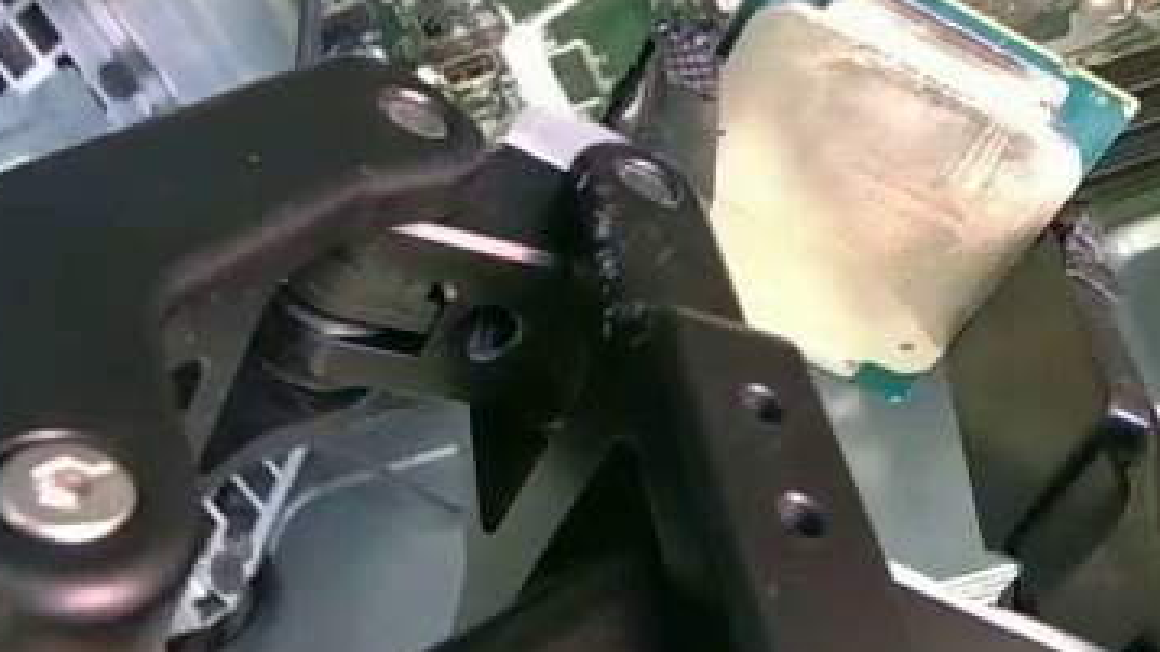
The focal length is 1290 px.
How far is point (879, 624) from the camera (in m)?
0.073
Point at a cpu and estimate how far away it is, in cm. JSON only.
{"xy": [895, 196], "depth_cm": 14.6}
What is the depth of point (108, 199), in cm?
7.8
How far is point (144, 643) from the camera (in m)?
0.061
